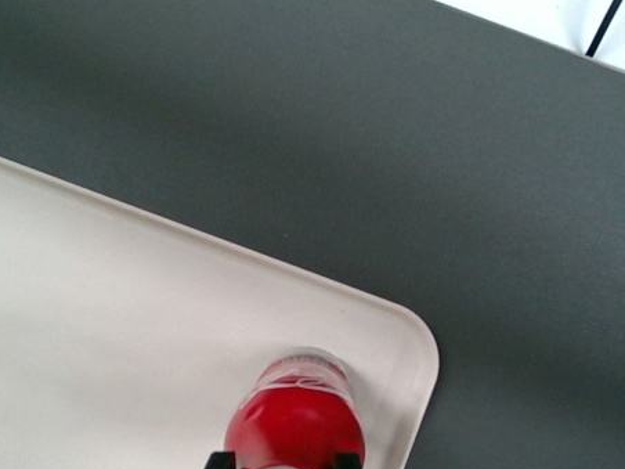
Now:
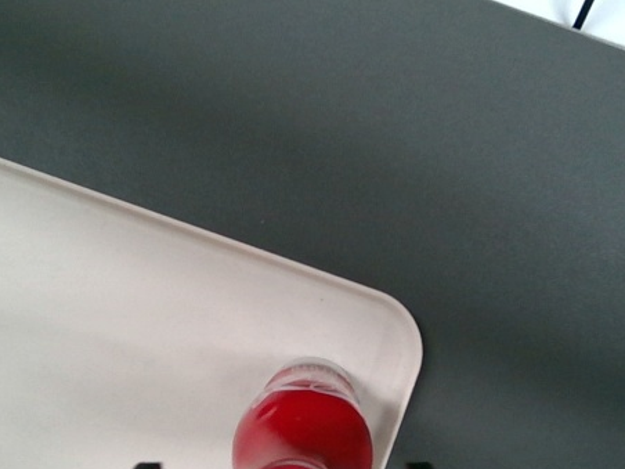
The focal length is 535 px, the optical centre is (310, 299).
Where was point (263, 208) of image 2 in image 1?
[286, 222]
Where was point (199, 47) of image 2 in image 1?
[228, 67]
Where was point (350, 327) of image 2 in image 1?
[369, 338]
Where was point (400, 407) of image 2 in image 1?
[416, 418]
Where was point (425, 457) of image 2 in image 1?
[438, 467]
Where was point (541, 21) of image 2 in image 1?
[555, 48]
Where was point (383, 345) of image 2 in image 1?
[401, 356]
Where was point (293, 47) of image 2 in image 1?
[318, 69]
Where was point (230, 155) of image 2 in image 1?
[255, 171]
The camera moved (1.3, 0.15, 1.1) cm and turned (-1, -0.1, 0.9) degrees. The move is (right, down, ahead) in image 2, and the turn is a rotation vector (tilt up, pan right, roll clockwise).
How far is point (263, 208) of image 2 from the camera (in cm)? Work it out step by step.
Same point in image 1: (286, 222)
Lens distortion: small
Corrected for the turn = (286, 222) rotated by (1, 0.1, -0.9) degrees = (286, 213)
Shift in x = 286 − 263 = 23 px
Pixels from centre = 286 − 310 = -24 px
Depth = (focal length × move right − pixels from centre × move ahead) ÷ shift = (535 × 1.3 − (-24) × 1.1) ÷ 23 = (695.5 − (-26.4)) ÷ 23 = 721.9 ÷ 23 = 31.4 cm
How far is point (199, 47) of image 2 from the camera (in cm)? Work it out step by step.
Same point in image 1: (228, 67)
Lens distortion: small
Corrected for the turn = (228, 67) rotated by (1, 0.1, -0.9) degrees = (225, 57)
Shift in x = 225 − 199 = 26 px
Pixels from centre = 225 − 310 = -85 px
Depth = (focal length × move right − pixels from centre × move ahead) ÷ shift = (535 × 1.3 − (-85) × 1.1) ÷ 26 = (695.5 − (-93.5)) ÷ 26 = 789 ÷ 26 = 30.3 cm
